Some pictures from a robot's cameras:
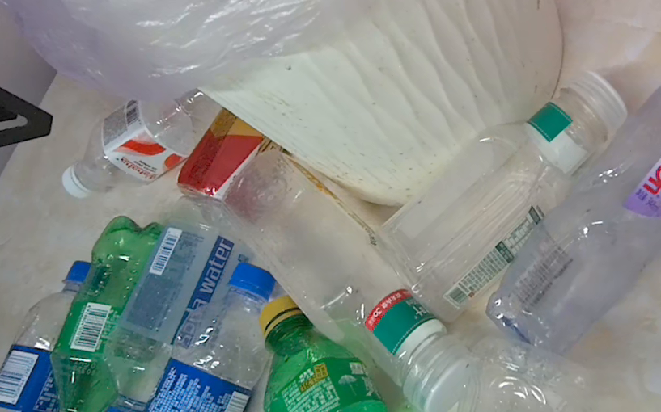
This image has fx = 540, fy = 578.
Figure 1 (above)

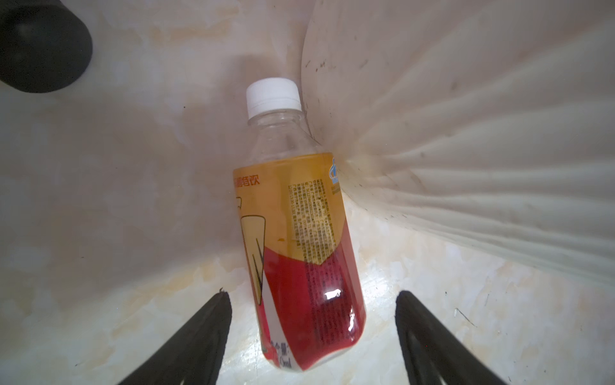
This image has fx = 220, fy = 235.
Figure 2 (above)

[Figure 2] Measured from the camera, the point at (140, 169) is 12.3 cm away.
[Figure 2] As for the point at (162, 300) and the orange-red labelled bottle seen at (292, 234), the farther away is the point at (162, 300).
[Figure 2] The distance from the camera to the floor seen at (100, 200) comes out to 11.6 cm.
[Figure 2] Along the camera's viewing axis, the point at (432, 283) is 19.0 cm out.
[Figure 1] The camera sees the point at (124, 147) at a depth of 55.6 cm.
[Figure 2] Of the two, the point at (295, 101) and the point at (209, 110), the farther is the point at (209, 110).
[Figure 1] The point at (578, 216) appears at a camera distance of 27.2 cm.
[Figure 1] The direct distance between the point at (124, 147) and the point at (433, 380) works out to 38.3 cm.
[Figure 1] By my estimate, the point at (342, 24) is 23.0 cm from the camera.
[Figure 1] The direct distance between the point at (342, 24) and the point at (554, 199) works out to 15.5 cm.
